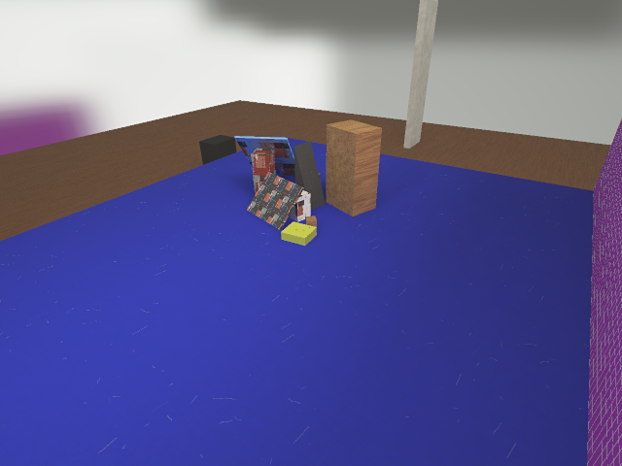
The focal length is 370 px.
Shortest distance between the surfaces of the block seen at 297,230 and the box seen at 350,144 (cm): 12.8
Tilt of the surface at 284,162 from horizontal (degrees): 46
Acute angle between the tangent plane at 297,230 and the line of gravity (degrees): 89
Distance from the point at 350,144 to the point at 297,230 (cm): 23.7
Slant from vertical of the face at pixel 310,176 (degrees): 19
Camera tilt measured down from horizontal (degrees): 30
